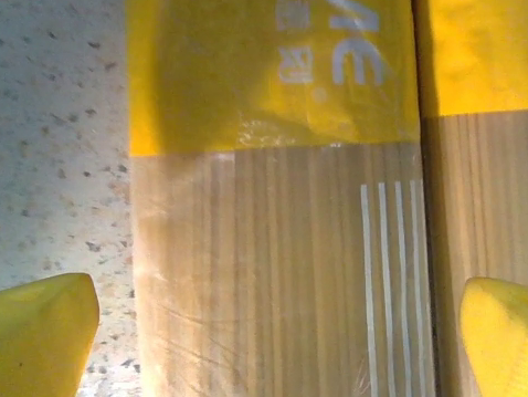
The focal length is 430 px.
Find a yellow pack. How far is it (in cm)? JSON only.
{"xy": [268, 18], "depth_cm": 10.7}
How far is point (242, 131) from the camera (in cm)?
10.5
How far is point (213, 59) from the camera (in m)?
0.104
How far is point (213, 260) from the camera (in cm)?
10.4
